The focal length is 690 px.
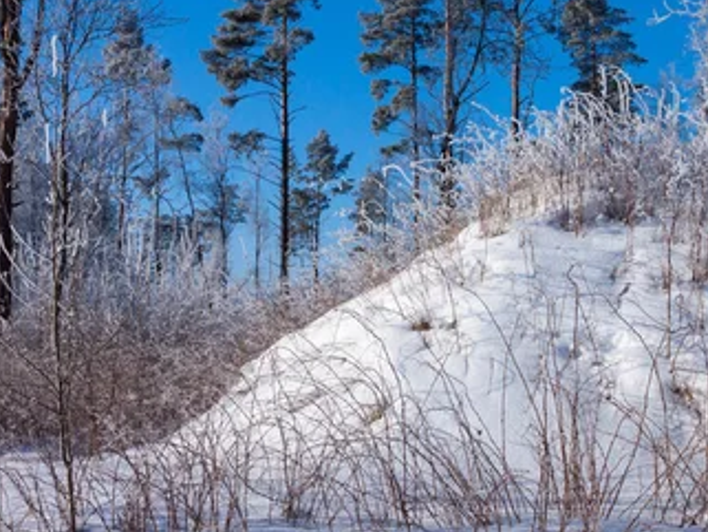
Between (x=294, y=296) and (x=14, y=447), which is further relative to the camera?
(x=294, y=296)

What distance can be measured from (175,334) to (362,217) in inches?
121

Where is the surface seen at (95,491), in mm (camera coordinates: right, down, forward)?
(-1063, 946, 3089)

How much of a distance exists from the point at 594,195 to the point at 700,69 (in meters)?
7.73

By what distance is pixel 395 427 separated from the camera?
10.6 feet

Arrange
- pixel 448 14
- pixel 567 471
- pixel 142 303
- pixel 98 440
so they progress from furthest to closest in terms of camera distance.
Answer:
1. pixel 448 14
2. pixel 142 303
3. pixel 98 440
4. pixel 567 471

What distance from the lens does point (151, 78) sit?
59.7 feet

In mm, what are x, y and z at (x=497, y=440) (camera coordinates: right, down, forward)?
(650, 784, 3039)

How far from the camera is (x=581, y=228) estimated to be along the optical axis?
4435mm

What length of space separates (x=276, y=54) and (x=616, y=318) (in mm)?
16490

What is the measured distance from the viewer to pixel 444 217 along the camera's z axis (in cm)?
611

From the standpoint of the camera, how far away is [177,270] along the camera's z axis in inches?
449

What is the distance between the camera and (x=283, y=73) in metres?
18.5

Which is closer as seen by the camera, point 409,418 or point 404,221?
point 409,418

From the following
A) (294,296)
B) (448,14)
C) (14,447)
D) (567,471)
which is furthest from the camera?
(448,14)

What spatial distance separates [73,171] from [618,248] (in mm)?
2988

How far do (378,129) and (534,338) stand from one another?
738 inches

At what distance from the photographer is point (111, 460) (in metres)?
3.63

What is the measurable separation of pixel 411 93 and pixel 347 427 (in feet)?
61.7

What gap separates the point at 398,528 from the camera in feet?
8.06

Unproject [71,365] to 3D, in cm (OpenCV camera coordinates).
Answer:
(-108, 39, 287)

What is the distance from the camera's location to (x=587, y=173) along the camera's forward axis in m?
4.74

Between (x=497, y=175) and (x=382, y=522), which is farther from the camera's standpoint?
(x=497, y=175)
